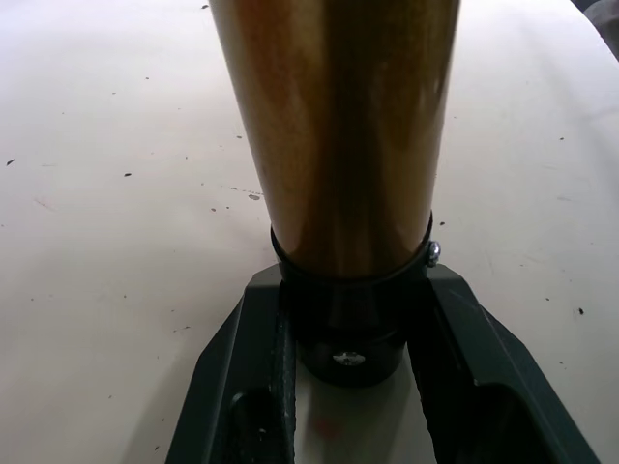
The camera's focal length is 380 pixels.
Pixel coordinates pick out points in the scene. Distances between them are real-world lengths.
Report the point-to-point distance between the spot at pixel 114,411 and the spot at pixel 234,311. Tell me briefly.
52 millimetres
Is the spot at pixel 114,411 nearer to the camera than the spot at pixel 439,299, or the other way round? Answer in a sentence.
The spot at pixel 439,299 is nearer.
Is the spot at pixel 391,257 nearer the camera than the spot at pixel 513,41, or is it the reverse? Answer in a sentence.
Pretty sure it's the spot at pixel 391,257.
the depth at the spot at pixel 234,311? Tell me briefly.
Roughly 72 millimetres.
